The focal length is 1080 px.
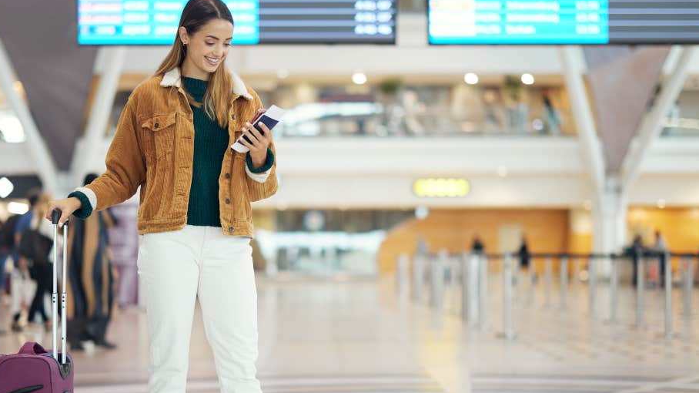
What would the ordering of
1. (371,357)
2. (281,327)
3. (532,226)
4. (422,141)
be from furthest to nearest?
(532,226), (422,141), (281,327), (371,357)

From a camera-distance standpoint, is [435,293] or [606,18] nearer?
[606,18]

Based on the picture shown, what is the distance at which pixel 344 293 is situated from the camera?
25.1 m

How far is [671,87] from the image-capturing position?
2730 centimetres

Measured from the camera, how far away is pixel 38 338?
39.1ft

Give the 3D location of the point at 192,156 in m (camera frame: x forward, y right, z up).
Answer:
(3.58, -0.52, 0.13)

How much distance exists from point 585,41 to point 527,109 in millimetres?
24186

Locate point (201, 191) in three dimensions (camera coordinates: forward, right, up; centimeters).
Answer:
(358, -49, 2)

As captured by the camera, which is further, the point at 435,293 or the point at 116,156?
the point at 435,293

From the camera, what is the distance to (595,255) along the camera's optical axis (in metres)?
15.1

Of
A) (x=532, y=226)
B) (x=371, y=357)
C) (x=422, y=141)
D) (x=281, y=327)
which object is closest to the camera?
(x=371, y=357)

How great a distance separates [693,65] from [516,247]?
12607 millimetres

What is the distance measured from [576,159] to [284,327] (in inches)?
894

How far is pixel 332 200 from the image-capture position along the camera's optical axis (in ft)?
118

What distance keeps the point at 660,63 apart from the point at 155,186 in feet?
74.3

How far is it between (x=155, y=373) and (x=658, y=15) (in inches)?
322

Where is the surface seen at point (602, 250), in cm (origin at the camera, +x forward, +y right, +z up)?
(3259, 755, -160)

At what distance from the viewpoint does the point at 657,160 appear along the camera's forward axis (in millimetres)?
33919

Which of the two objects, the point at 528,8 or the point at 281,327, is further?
the point at 281,327

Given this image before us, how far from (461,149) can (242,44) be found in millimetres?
24128

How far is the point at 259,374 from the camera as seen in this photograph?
796 centimetres

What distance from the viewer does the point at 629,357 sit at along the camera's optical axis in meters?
9.60

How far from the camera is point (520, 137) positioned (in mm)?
34159
